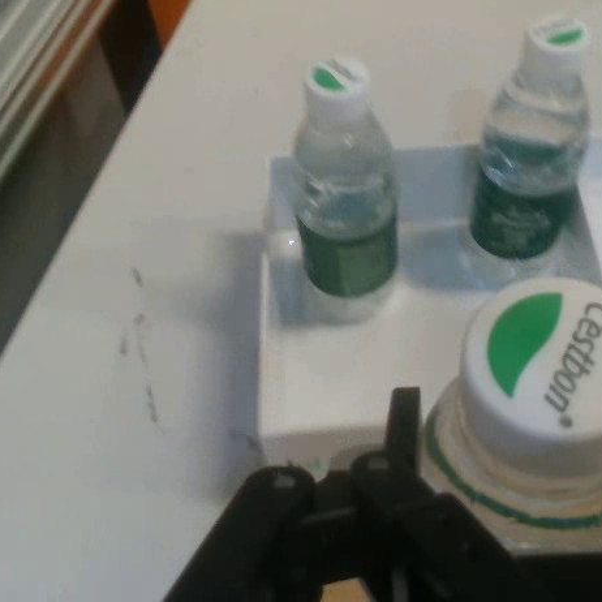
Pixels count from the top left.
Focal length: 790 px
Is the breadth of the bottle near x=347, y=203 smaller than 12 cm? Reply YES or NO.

YES

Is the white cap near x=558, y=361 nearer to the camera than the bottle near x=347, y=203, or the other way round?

The white cap

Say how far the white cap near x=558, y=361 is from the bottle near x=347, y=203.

Around 28.5 cm

